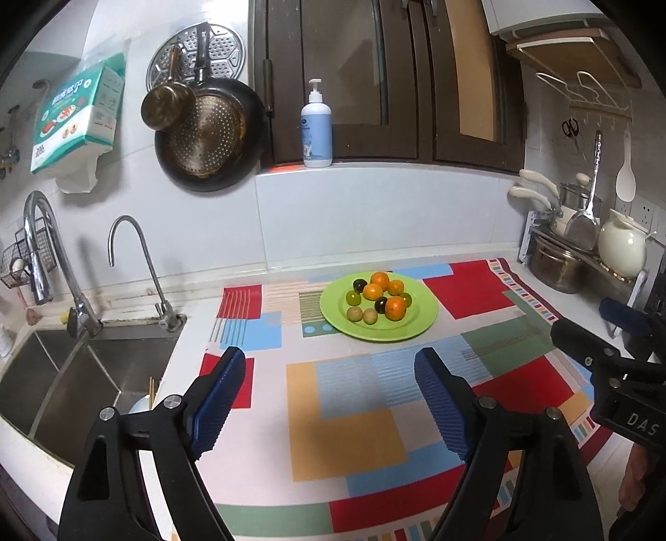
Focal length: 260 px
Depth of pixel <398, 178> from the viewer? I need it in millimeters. 487 mm or so.
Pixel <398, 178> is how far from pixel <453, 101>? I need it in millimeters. 285 mm
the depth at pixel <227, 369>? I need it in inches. Maybe 3.7 in.
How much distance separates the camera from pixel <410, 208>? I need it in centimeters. Around 52.5 cm.
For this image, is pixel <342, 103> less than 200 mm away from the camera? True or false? False.
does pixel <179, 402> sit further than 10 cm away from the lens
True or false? False.
